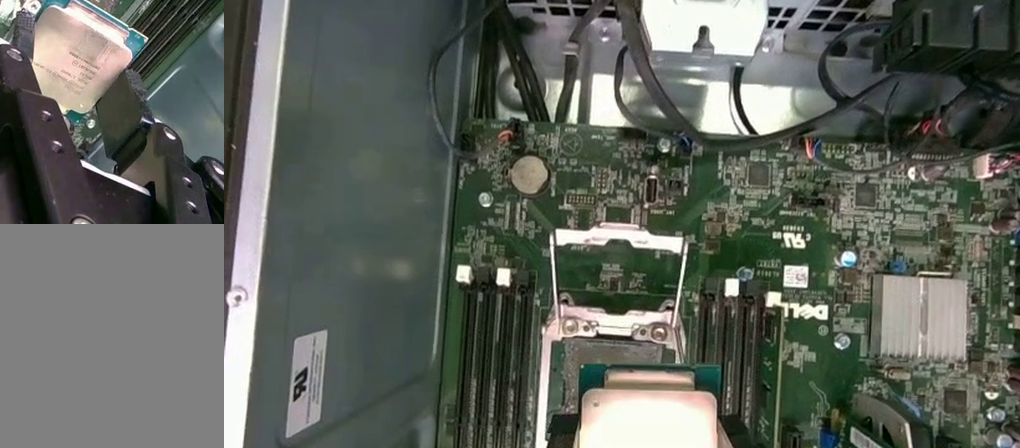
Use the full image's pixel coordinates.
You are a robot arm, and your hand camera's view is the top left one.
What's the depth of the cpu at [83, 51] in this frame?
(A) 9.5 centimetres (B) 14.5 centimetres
B
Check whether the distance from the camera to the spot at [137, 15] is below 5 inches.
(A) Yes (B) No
B
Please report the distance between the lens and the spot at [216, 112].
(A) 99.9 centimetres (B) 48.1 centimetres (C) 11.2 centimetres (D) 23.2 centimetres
D
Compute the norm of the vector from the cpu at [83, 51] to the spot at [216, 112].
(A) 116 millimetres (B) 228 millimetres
A
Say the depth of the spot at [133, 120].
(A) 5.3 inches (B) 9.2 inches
A
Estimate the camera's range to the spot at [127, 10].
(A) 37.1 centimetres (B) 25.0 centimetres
B
